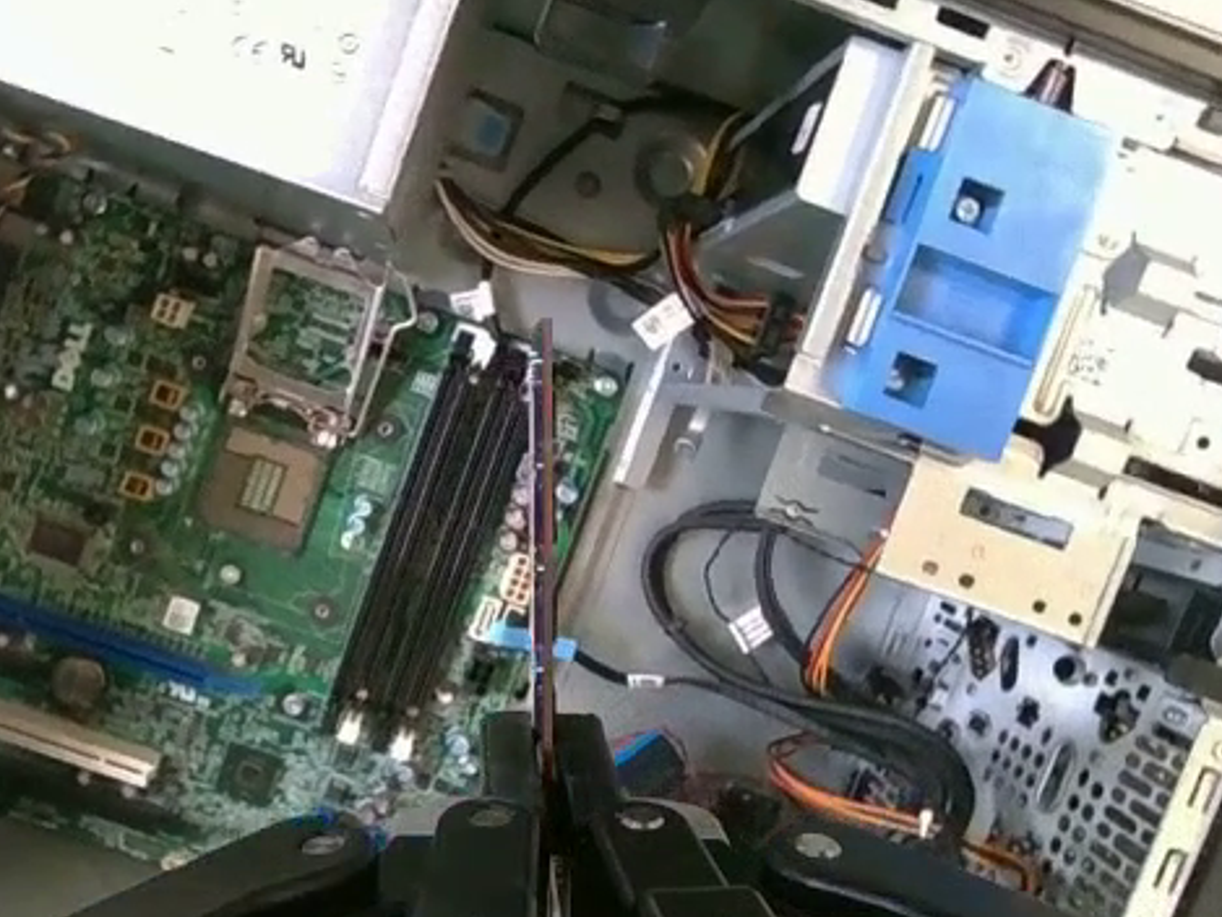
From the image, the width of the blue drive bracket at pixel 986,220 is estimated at 2 in.
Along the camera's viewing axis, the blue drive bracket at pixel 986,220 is 10 in out.
